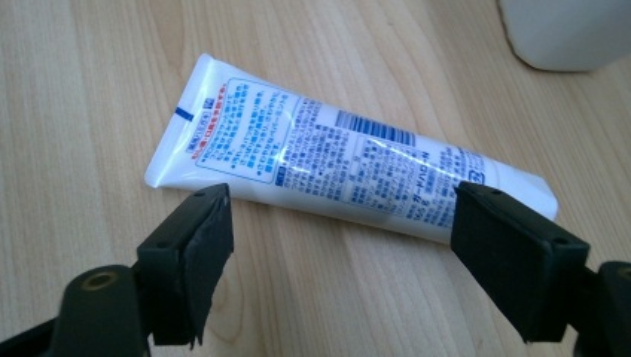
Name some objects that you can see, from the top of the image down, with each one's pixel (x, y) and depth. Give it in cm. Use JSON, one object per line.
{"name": "white plastic container", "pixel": [555, 34], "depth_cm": 16.3}
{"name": "white toothpaste tube", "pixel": [274, 145], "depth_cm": 12.6}

